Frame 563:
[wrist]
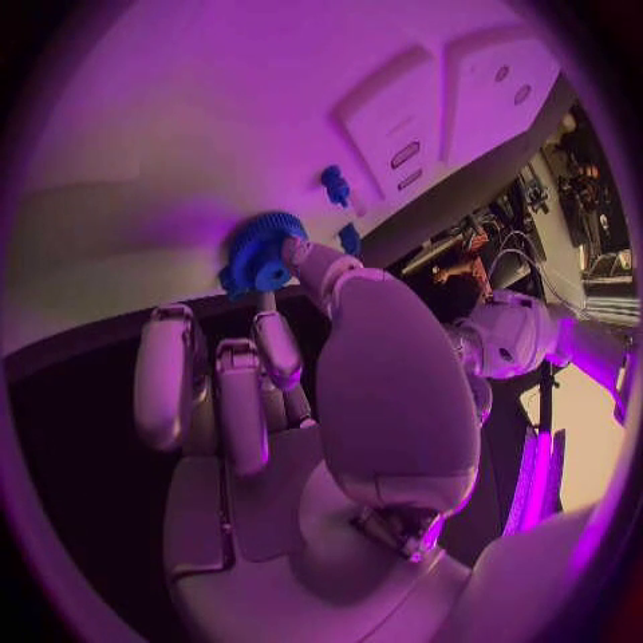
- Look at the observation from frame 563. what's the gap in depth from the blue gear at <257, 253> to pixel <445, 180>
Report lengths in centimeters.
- 4.5 cm
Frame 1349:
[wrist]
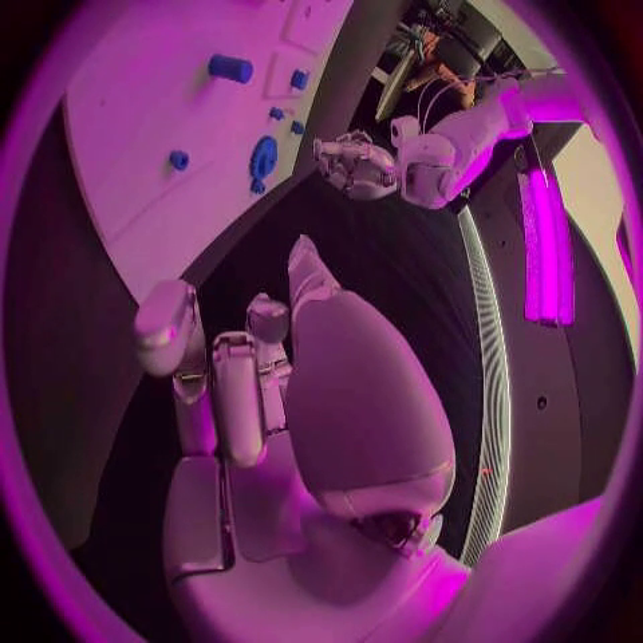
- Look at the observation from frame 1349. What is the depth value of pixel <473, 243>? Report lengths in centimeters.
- 182.5 cm
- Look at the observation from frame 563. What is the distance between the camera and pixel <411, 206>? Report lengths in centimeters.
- 20.8 cm
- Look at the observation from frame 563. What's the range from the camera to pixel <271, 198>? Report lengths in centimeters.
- 10.0 cm
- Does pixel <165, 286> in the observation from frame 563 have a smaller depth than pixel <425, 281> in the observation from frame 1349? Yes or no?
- yes
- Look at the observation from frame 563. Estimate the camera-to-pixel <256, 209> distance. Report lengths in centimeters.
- 10.2 cm
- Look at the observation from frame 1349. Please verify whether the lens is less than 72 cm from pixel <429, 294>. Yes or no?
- no
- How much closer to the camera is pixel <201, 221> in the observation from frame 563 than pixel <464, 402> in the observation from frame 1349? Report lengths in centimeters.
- 82.0 cm
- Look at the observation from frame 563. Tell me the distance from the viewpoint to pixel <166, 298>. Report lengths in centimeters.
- 12.4 cm
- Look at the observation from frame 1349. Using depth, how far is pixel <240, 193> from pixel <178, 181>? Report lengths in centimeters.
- 13.9 cm
